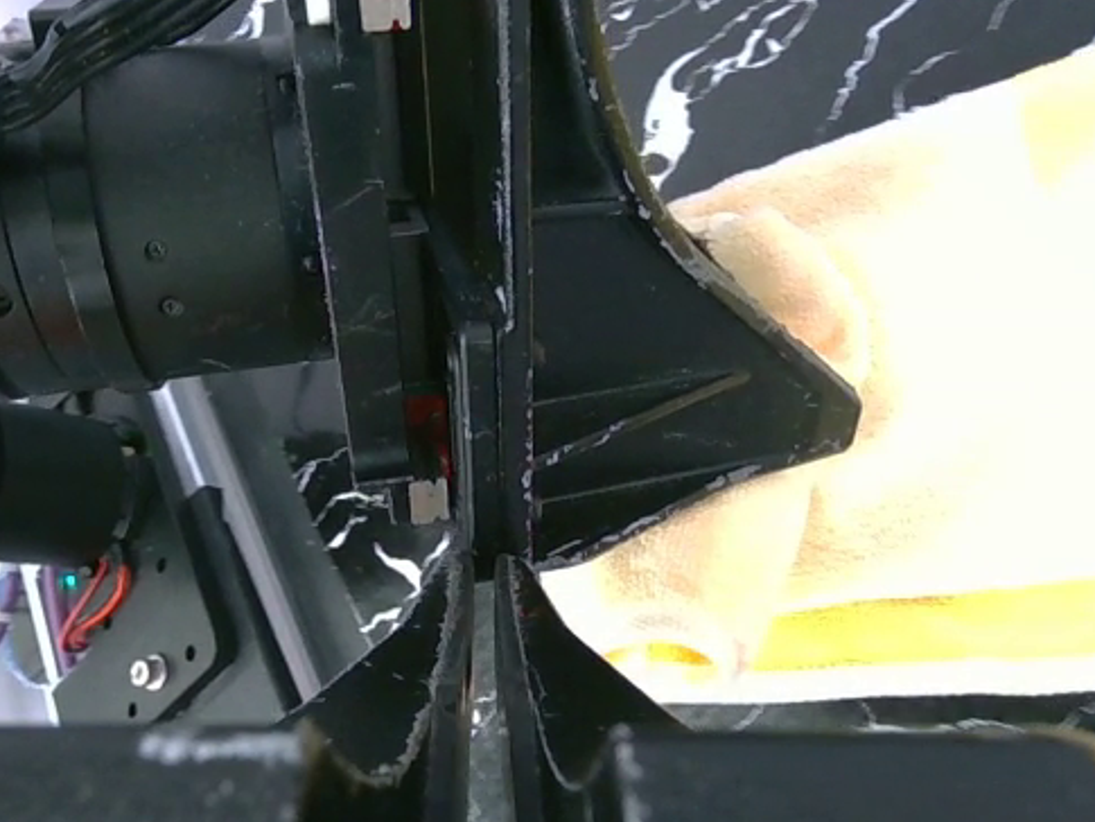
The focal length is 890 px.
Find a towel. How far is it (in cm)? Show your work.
Position in the image: (987, 256)
Opposite edges: (839, 141), (942, 597)
Size in the image = sqrt((942 - 839)^2 + (597 - 141)^2) = 467 px
Physical size ≈ 11.4 cm
Distance from the camera = focal length * physical size / size in the image = 890 * 11.4 / 467 = 21.7 cm
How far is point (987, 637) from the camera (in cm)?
18.4
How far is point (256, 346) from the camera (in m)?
0.149
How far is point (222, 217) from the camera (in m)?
0.134
